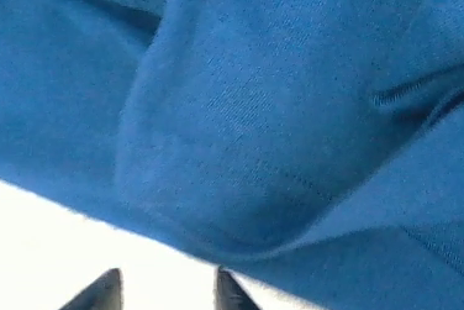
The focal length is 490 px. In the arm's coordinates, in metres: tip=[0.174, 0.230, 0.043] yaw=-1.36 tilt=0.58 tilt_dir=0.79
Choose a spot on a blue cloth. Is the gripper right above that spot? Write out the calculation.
Blue cloth: at (326, 110)
Going straight down, the gripper lands at: (191, 251)
Gap right in the image ≈ 0.041 m
Gap up in the image ≈ 0.053 m
Image right, in the arm's axes = (cos(yaw), sin(yaw)) = (cos(-1.36), sin(-1.36)) = (0.209, -0.978)
Image up, in the arm's axes = (-sin(yaw), cos(yaw)) = (0.978, 0.209)
Move = gap right × image right + gap up × image up = 0.041 × (0.209, -0.978) + 0.053 × (0.978, 0.209) = (0.060, -0.029) m
Target = tip + move = (0.174, 0.230) + (0.060, -0.029) = (0.234, 0.201) m
Length of the move = √(0.060² + (-0.029)²) = 0.067 m
Lined up (within 0.02 m)? 0.067 ≥ 0.02, so no
